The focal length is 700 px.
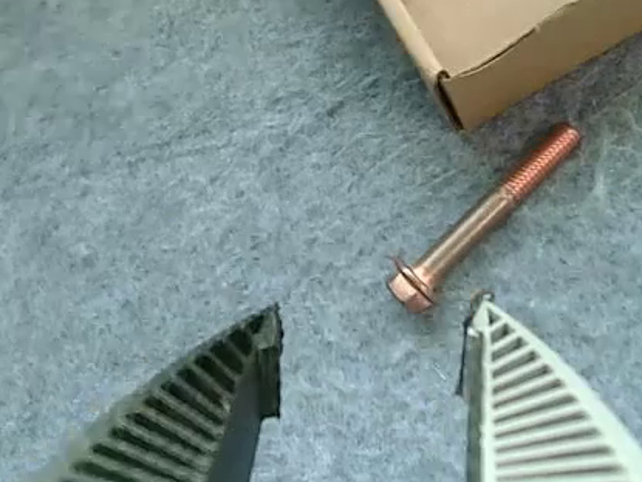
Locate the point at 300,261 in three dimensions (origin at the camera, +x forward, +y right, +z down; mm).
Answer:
(244, -7, 7)

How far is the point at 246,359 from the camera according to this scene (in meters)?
0.117

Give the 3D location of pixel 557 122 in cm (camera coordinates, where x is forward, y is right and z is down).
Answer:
(21.9, 7.5, -3.7)

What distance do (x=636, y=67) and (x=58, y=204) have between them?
0.720 feet

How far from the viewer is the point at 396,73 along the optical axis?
0.791 ft

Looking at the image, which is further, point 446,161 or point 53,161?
point 53,161

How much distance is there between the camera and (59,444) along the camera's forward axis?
26.7cm

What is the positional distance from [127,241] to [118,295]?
2.1cm

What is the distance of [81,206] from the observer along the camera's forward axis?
28.0cm

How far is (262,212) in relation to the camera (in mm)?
252

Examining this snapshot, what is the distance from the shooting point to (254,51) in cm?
26.3

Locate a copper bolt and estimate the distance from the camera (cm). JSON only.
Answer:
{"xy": [484, 217], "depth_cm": 21.6}

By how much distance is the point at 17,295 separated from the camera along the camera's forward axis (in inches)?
11.18

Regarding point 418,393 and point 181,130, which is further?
point 181,130

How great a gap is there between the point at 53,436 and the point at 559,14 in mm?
229

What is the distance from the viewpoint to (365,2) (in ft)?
0.819

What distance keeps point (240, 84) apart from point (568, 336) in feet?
0.480

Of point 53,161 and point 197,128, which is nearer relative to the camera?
point 197,128

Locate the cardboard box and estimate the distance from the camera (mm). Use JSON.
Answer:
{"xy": [554, 30], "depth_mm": 182}
